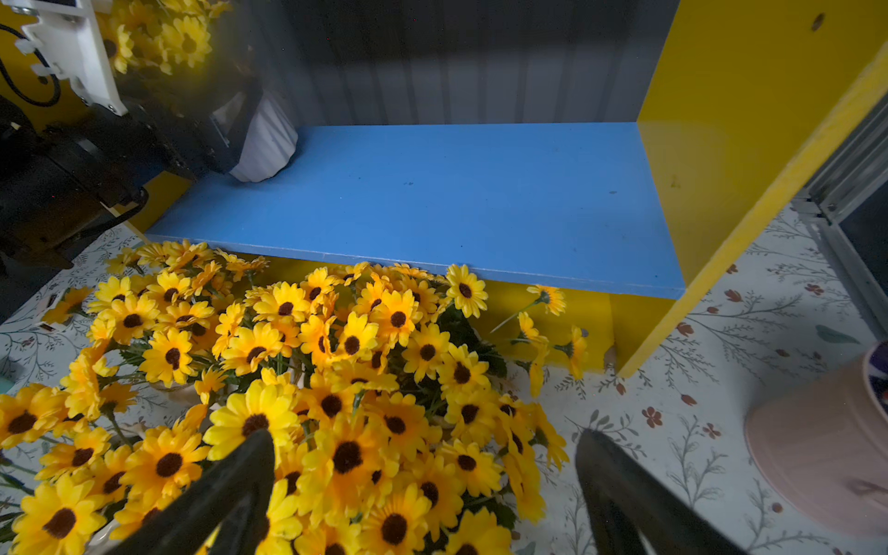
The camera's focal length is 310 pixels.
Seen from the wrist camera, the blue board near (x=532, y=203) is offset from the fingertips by 9 cm right.
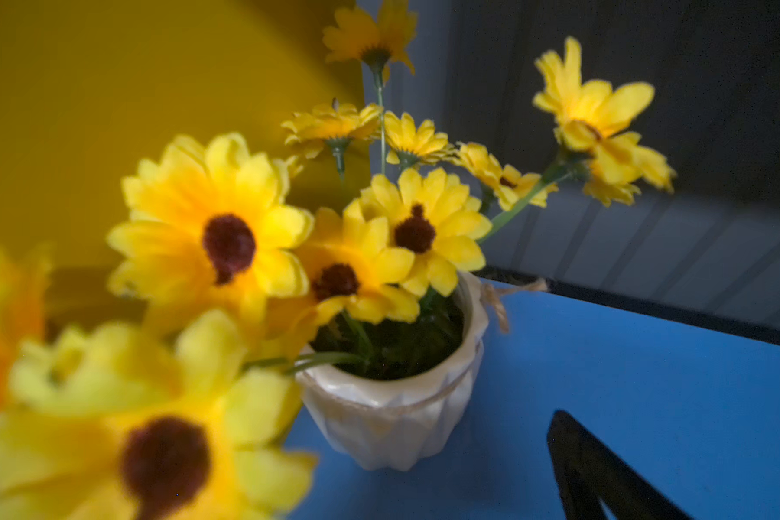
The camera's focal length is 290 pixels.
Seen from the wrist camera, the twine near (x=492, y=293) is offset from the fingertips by 4 cm right.
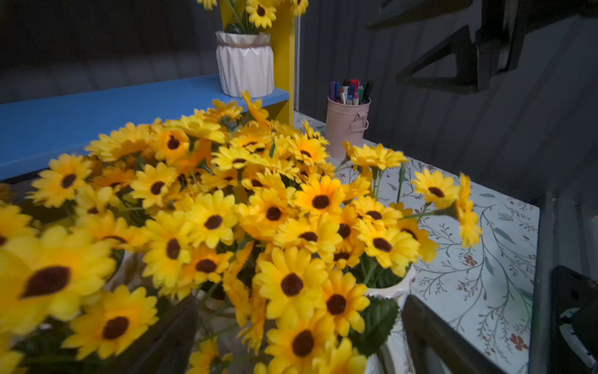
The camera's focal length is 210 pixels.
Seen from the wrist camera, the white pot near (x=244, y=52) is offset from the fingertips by 8 cm left.
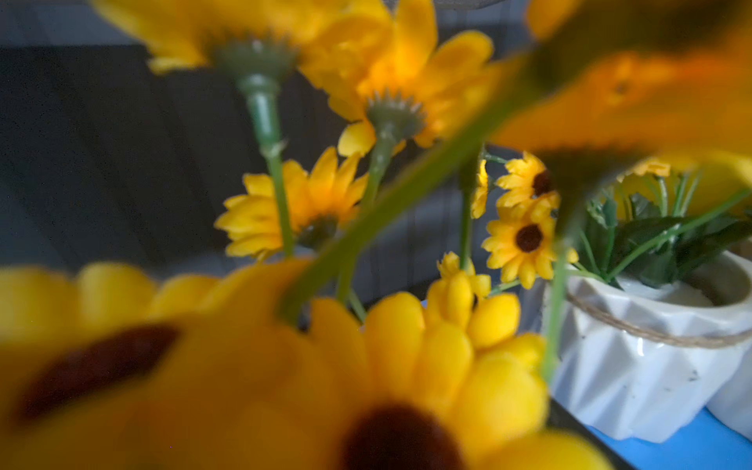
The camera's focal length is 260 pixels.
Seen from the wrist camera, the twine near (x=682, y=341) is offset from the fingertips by 12 cm right.
